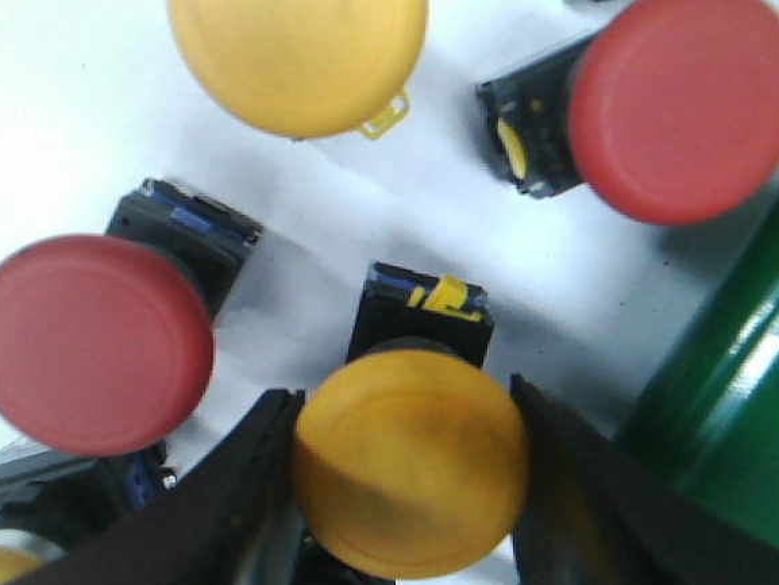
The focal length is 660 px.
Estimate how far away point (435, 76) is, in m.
0.17
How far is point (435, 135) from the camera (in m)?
0.18
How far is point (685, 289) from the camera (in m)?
0.20
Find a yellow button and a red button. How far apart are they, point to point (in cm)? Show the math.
Yellow button: at (303, 61), depth: about 9.9 cm
Red button: at (93, 345), depth: about 10.7 cm
Offset in the image plane: about 5.5 cm
Depth offset = 10.7 - 9.9 = 0.8 cm
Straight-line distance = sqrt(offset in the image plane^2 + depth offset^2) = sqrt(5.5^2 + 0.8^2) = 5.6 cm
